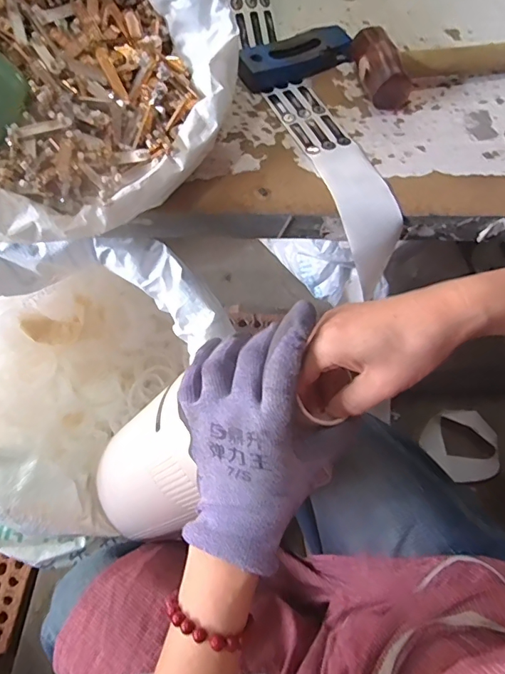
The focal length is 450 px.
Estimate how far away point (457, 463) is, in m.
0.879
